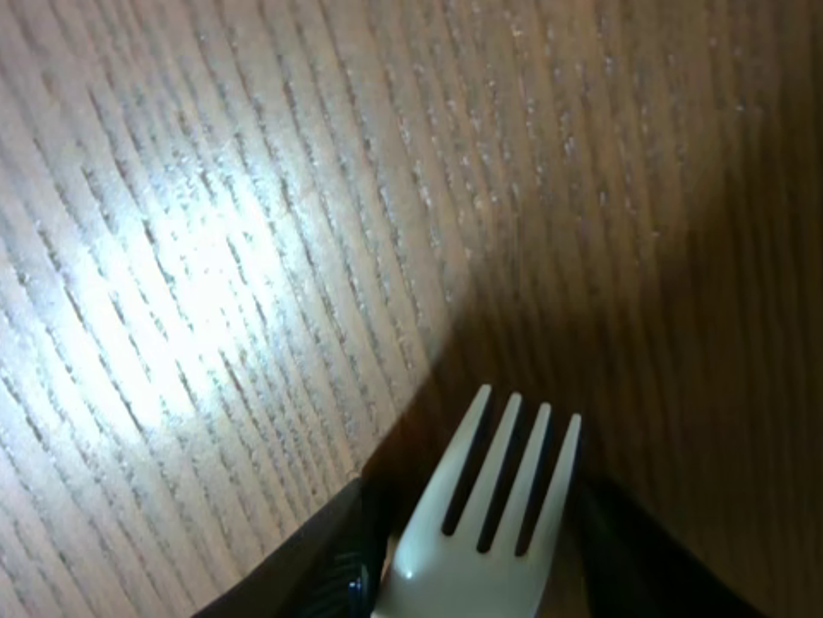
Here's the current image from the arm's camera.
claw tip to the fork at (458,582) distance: 1.4 centimetres.
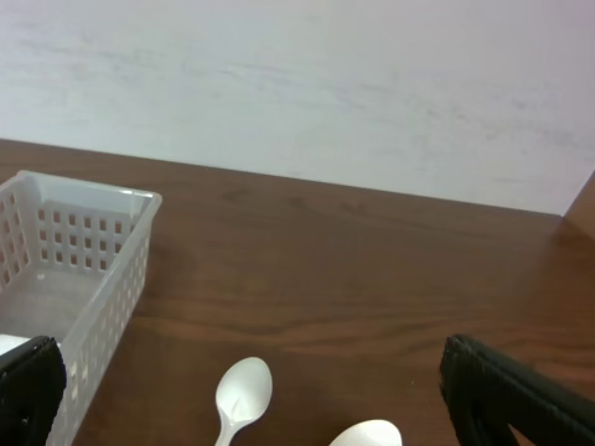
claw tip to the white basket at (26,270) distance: 32.5 centimetres.
